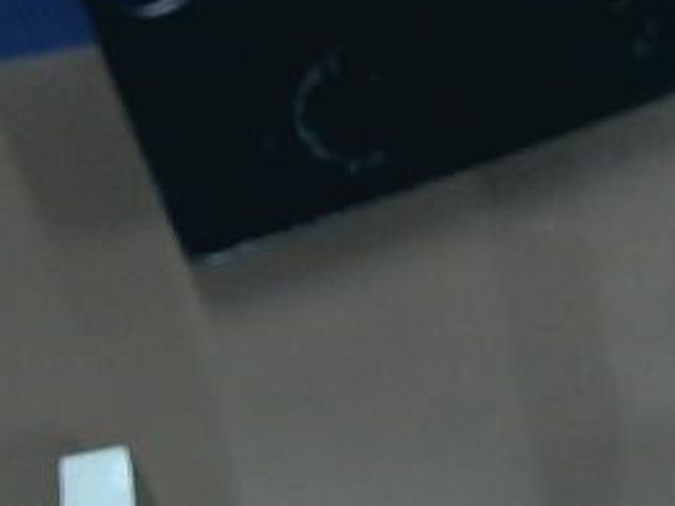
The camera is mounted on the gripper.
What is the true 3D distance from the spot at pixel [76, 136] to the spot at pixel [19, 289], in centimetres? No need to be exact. approx 2 centimetres
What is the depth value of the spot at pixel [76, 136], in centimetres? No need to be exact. The spot at pixel [76, 136] sits about 13 centimetres away.
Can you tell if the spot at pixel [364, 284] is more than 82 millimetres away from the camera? yes
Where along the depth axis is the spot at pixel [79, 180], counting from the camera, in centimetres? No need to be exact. That's 13 centimetres.
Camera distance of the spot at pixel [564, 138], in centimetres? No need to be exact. It's 14 centimetres away.
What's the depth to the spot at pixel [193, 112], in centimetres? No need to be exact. The camera is 12 centimetres from the spot at pixel [193, 112].
